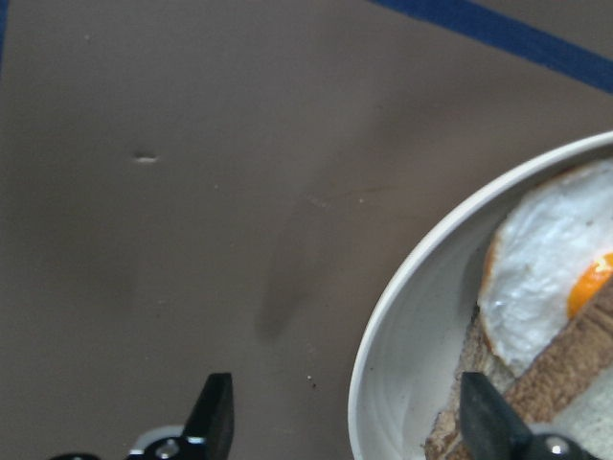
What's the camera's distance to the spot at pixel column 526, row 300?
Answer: Around 6.0 inches.
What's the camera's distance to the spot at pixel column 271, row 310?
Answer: Around 6.9 inches.
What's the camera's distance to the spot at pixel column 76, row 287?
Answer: Around 6.3 inches.
